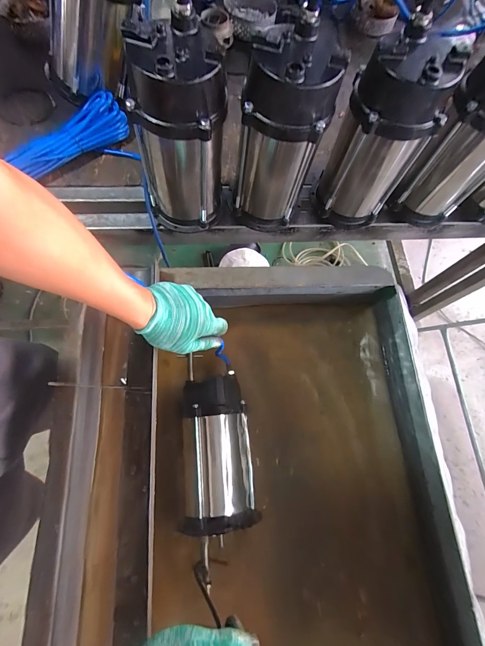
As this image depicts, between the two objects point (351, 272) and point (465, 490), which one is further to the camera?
point (465, 490)

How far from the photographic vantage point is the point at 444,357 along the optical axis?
1263mm

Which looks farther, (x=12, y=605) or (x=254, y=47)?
(x=12, y=605)

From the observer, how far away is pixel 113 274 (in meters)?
0.331

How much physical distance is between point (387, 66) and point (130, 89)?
1.037 ft

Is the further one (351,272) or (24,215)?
(351,272)

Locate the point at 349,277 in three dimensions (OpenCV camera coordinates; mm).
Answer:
(195, -82, 540)

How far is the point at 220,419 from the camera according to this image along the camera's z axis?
1.787 ft

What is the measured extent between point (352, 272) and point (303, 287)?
3.83 inches

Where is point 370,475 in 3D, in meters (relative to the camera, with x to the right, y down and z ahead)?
(0.240, 0.289, 0.554)

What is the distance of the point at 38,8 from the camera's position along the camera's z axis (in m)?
0.663

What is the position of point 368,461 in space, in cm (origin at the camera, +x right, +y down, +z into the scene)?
(24.3, 26.9, 56.8)

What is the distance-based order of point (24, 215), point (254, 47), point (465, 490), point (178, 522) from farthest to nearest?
point (465, 490), point (178, 522), point (254, 47), point (24, 215)

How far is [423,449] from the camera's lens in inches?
18.91

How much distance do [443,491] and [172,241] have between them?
622 millimetres

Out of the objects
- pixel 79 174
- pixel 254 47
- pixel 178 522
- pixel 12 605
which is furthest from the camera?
pixel 12 605

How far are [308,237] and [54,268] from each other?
0.465 meters

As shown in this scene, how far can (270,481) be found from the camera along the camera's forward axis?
1.909 feet

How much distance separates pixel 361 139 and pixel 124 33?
1.022 feet

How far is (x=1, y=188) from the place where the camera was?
215 millimetres

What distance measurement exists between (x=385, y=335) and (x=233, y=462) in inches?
14.69

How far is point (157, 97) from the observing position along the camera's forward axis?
34.8cm

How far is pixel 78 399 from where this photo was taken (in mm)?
443
